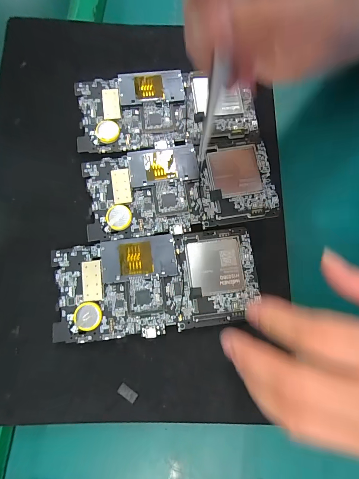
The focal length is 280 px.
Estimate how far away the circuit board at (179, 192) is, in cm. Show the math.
Endpoints: (89, 209), (276, 190)
Actual size ≈ 15.7 cm
Size in the image = √((276 − 89)² + (209 − 190)²) = 188 px
Distance from the camera = focal length × actual size / size in the image = 280 × 15.7 / 188 = 23.4 cm
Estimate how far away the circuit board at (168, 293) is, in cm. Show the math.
Endpoints: (57, 302), (258, 278)
Actual size ≈ 15.5 cm
Size in the image = √((258 − 57)² + (302 − 278)²) = 202 px
Distance from the camera = focal length × actual size / size in the image = 280 × 15.5 / 202 = 21.5 cm
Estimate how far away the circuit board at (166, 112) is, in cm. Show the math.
Endpoints: (80, 117), (252, 100)
Actual size ≈ 15.2 cm
Size in the image = √((252 − 80)² + (117 − 100)²) = 173 px
Distance from the camera = focal length × actual size / size in the image = 280 × 15.2 / 173 = 24.6 cm
